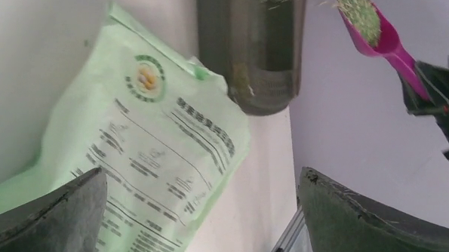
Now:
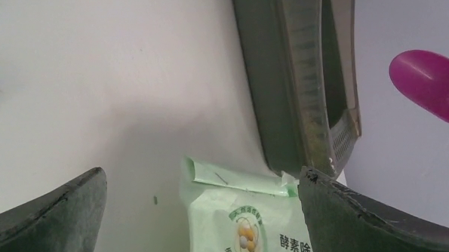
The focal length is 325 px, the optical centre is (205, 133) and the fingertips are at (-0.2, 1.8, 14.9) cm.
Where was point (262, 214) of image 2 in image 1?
[166, 73]
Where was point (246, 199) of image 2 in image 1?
[153, 54]
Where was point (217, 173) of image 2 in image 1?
[131, 21]
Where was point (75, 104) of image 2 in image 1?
out of view
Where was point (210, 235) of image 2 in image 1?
[114, 58]
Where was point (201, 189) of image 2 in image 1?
[114, 22]
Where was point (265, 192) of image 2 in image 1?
[173, 60]
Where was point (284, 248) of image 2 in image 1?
[180, 107]
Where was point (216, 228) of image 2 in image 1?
[121, 57]
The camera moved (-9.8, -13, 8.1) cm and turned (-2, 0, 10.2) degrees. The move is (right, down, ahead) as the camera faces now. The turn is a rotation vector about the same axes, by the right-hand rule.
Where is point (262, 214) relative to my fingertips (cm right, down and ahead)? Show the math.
Match in image 1: (166, 73)
Lens distortion: small
With the camera's turn undone = (166, 73) rotated by (2, 0, -10.2) degrees = (155, 69)
Parallax in y = 69 − 214 = -145 px
Pixels from centre = 69 − 133 = -64 px
Depth = (focal length × move down − pixels from centre × move ahead) / parallax = (325 × (-13) − (-64) × 8.1) / (-145) = (-4225 − (-518.4)) / (-145) = -3706.6 / (-145) = 25.6 cm
Right of the camera = (x − centre x) × depth / focal length = (262 − 205) × 25.6 / 325 = 4.5 cm
Down from the camera = (y − centre y) × depth / focal length = (214 − 133) × 25.6 / 325 = 6.4 cm
Offset = (right, down, depth) − fingertips = (4.5, 6.4, 25.6) − (-0.2, 1.8, 14.9) = (4.7, 4.6, 10.7) cm
Between the fingers? no
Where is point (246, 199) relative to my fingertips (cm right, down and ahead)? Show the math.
Match in image 1: (153, 54)
Lens distortion: small
With the camera's turn undone = (153, 54) rotated by (2, 0, -10.2) degrees = (138, 53)
Parallax in y = 53 − 199 = -146 px
Pixels from centre = 53 − 133 = -80 px
Depth = (focal length × move down − pixels from centre × move ahead) / parallax = (325 × (-13) − (-80) × 8.1) / (-146) = (-4225 − (-648)) / (-146) = -3577 / (-146) = 24.5 cm
Right of the camera = (x − centre x) × depth / focal length = (246 − 205) × 24.5 / 325 = 3.1 cm
Down from the camera = (y − centre y) × depth / focal length = (199 − 133) × 24.5 / 325 = 5.0 cm
Offset = (right, down, depth) − fingertips = (3.1, 5.0, 24.5) − (-0.2, 1.8, 14.9) = (3.3, 3.2, 9.6) cm
Between the fingers? no
